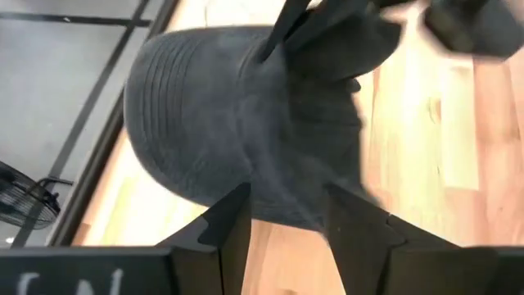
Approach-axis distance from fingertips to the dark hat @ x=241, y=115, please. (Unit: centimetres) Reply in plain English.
The approach depth from the fingertips to the dark hat @ x=241, y=115 is about 5.7 cm.
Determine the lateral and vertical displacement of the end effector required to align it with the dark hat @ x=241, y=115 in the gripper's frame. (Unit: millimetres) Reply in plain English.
The sideways and vertical offset from the gripper's axis to the dark hat @ x=241, y=115 is 24 mm to the left and 21 mm up.
